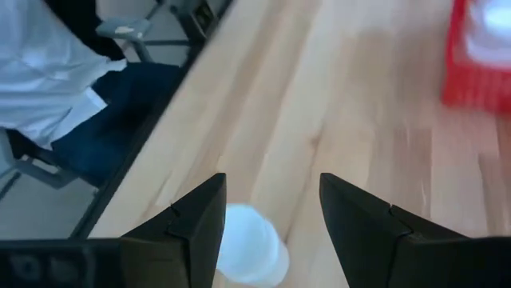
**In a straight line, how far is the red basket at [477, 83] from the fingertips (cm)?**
About 18.5cm

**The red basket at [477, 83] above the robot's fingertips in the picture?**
Yes

